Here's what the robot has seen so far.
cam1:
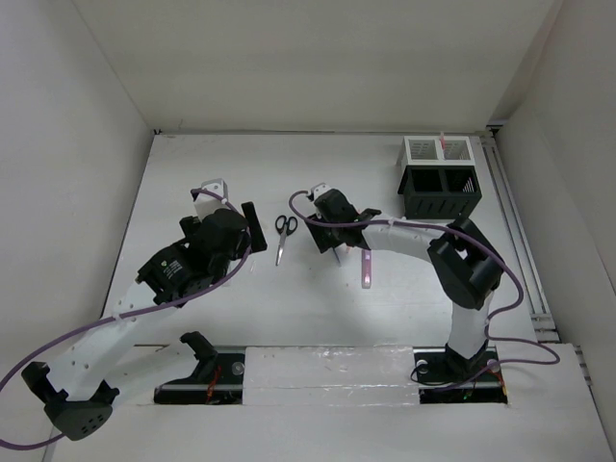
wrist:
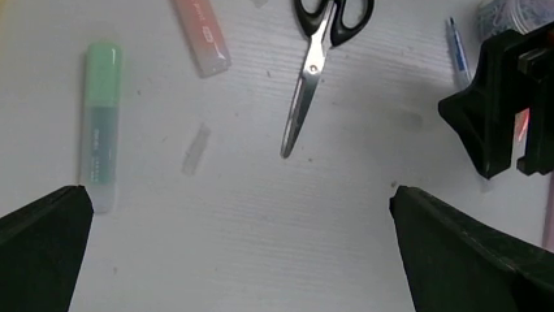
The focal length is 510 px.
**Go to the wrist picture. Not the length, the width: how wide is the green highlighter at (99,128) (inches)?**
0.9 in

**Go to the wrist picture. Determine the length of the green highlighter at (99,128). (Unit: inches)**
4.7 in

